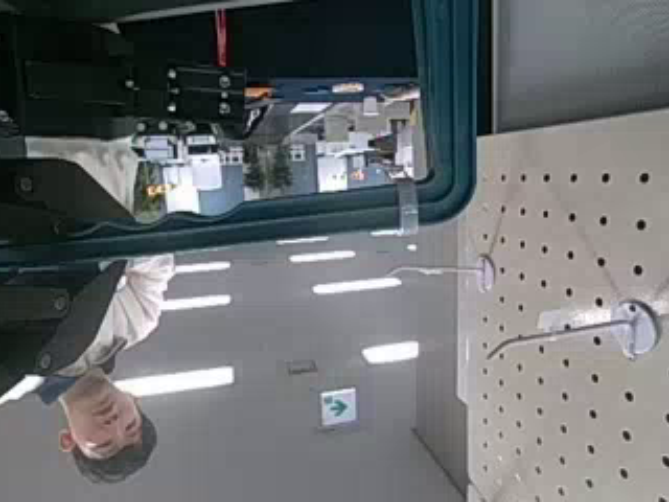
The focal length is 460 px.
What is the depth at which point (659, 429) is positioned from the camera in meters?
0.286

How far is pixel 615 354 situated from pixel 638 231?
0.088 meters

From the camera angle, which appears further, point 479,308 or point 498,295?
point 479,308

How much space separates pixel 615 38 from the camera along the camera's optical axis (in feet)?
1.065

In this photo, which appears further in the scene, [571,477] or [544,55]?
[544,55]

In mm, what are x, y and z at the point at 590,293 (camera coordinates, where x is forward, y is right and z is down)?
(332, 185, 31)

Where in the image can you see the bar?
[527, 339]

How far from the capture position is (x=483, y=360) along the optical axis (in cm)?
48.4

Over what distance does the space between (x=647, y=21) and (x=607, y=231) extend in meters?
0.138

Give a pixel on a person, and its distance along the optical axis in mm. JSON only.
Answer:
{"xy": [105, 408], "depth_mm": 1037}

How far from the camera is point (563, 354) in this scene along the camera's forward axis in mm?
364

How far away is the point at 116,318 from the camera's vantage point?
3.299ft

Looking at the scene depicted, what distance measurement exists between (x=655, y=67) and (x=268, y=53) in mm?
1346

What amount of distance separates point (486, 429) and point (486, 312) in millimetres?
134

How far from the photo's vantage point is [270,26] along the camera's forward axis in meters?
1.458

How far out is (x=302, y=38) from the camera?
4.901ft

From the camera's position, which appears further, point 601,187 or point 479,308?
point 479,308

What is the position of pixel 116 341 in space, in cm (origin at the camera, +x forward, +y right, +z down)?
(102.4, -50.4, 21.0)

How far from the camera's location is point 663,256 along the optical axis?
27.3 centimetres
